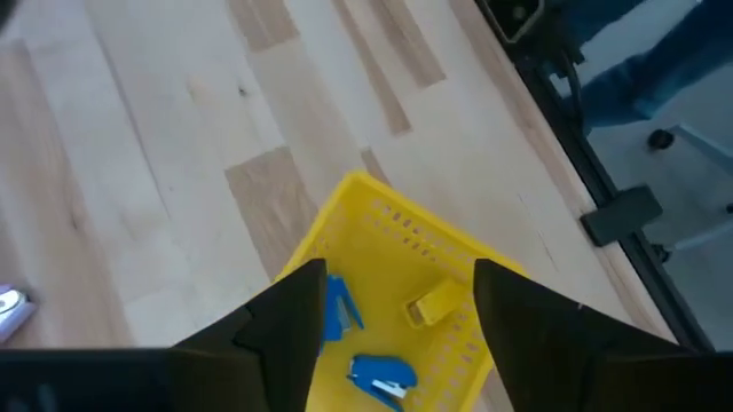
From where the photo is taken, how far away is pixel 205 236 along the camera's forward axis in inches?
9.47

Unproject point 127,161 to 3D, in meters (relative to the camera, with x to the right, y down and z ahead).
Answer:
(-0.161, -0.032, 0.245)

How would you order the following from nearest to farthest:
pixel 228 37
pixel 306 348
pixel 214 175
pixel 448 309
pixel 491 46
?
pixel 306 348
pixel 448 309
pixel 214 175
pixel 228 37
pixel 491 46

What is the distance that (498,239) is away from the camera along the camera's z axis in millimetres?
259

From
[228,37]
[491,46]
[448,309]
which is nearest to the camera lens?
[448,309]

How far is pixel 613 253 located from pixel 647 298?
1.52 inches

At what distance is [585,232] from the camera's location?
266 millimetres

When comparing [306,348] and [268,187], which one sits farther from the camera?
[268,187]

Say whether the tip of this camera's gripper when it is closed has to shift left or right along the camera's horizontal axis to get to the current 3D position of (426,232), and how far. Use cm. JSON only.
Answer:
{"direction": "right", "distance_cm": 2.3}

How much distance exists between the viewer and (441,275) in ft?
0.794

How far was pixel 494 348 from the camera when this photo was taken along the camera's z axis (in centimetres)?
9.3

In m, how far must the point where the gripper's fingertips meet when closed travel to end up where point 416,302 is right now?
0.124

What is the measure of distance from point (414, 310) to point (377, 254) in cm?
4.3

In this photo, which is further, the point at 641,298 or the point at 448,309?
the point at 641,298

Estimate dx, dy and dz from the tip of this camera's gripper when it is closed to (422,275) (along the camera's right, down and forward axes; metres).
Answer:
(0.025, 0.024, 0.134)

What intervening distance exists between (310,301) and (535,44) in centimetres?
27.1

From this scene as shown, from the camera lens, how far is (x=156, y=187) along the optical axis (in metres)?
0.244

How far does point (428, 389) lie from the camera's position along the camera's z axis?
0.211 m

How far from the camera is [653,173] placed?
47.06 inches

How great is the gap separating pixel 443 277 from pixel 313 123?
0.457ft

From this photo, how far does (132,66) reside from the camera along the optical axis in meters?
0.259

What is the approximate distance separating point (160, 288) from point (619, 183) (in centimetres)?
33.3

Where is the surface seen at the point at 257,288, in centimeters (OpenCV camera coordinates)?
(-7.1, 5.1, 23.7)

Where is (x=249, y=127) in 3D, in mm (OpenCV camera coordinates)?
(-83, -57, 258)

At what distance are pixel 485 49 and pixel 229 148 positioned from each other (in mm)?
207

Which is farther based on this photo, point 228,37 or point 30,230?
point 228,37

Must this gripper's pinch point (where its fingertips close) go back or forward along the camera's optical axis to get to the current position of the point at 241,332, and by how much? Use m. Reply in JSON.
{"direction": "back", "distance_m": 0.047}
